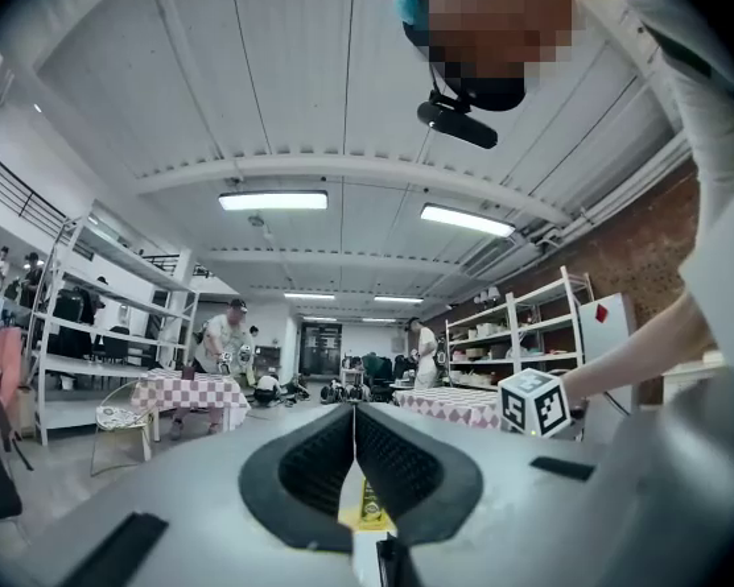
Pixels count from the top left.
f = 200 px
Need depth of the surface at 306,133 from the camera. A rough figure will do. Spell it out.
=> one hundred fifty centimetres
Compute the depth of the surface at 338,247 in camera coordinates. A rough figure will do. Spell it out.
=> three hundred forty-two centimetres
distance from the surface at 358,339 to the surface at 306,133? A rough figure will do. Spell it out.
=> five hundred thirty-seven centimetres
What depth would a depth sensor at the camera report for the surface at 458,282? A rough figure will do. Spell it out.
=> four hundred sixty-one centimetres
Depth of the surface at 408,294 from the viewer? A rough figure will do. Spell it out.
=> five hundred thirty-six centimetres
Please identify which of the surface at 358,339 and the surface at 383,236 is nearest the camera.
=> the surface at 383,236
